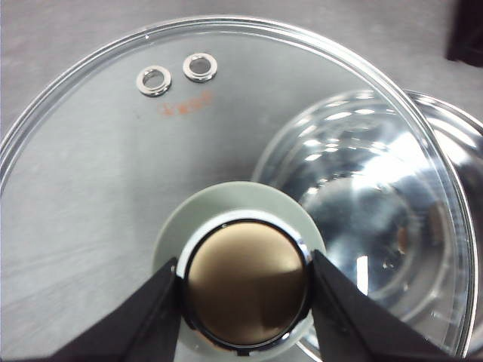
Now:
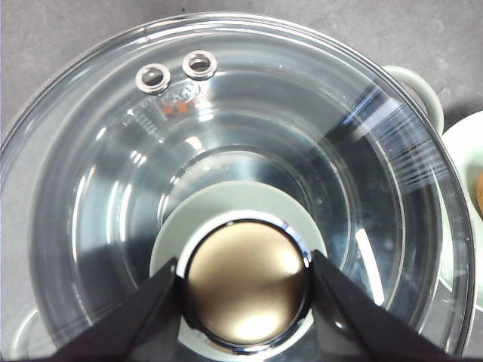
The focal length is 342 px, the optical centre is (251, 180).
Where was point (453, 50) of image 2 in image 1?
out of view
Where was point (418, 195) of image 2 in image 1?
out of view
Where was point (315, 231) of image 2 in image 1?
moved
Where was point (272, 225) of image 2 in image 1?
moved
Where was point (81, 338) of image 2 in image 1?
on the gripper
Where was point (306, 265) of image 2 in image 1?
moved
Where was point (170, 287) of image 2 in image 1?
on the gripper
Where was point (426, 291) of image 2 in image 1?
out of view
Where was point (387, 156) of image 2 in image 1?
out of view
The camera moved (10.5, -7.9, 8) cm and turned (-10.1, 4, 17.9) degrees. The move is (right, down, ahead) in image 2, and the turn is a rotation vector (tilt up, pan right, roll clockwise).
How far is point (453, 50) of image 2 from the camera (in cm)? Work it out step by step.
Match in image 1: out of view, so can't triangulate
Estimated depth ≈ 36.7 cm
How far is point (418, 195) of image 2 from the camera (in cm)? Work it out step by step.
Match in image 1: out of view, so can't triangulate
Estimated depth ≈ 19.9 cm
